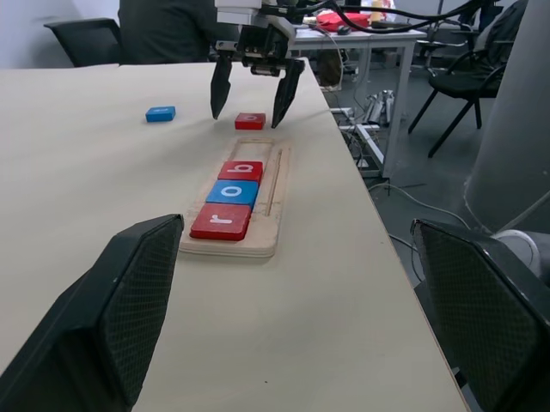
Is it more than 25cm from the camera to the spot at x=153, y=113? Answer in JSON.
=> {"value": true}
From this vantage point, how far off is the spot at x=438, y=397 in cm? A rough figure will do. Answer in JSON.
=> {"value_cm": 14}
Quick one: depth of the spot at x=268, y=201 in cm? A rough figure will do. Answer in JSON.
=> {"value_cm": 26}
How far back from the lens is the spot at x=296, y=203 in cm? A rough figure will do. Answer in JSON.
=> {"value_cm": 27}
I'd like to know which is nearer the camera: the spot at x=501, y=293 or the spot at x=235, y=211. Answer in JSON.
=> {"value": "spot at x=501, y=293"}
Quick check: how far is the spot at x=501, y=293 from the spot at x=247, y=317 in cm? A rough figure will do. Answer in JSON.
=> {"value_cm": 14}
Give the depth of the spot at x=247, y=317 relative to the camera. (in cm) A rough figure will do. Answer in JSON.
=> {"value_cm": 18}
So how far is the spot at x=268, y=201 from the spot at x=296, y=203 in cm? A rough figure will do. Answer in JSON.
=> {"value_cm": 3}
